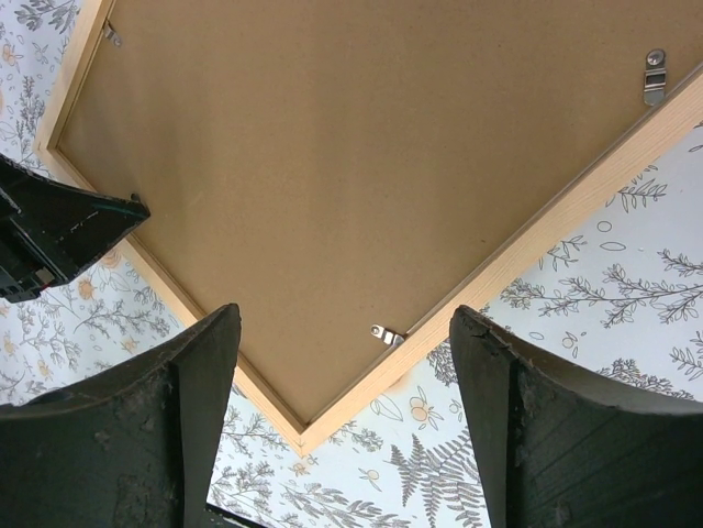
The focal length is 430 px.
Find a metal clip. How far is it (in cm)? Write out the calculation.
Location: (655, 70)
Edges: (653, 105), (657, 49)
Size in the image = √((657 - 653)² + (105 - 49)²) = 56 px
Actual size ≈ 2.4 cm
Distance = focal length × actual size / size in the image = 430 × 2.4 / 56 = 18.4 cm
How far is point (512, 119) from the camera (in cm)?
22.7
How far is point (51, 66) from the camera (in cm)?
35.3
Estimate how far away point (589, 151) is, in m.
0.216
